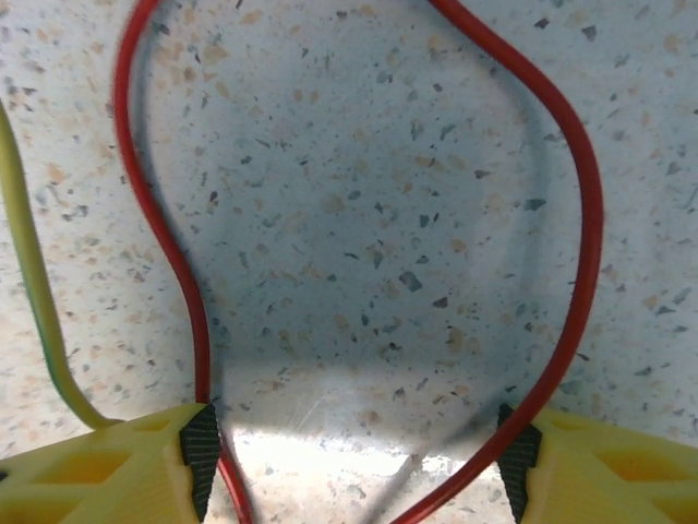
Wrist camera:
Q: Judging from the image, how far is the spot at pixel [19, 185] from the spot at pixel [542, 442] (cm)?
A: 12.1 centimeters
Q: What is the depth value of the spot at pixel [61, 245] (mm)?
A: 96 millimeters
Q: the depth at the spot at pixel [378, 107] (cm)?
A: 8.2 centimeters
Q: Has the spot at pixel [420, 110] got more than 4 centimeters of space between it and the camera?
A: yes
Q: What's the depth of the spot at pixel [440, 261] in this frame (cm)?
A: 8.6 centimeters
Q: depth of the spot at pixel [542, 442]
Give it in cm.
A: 7.7 centimeters
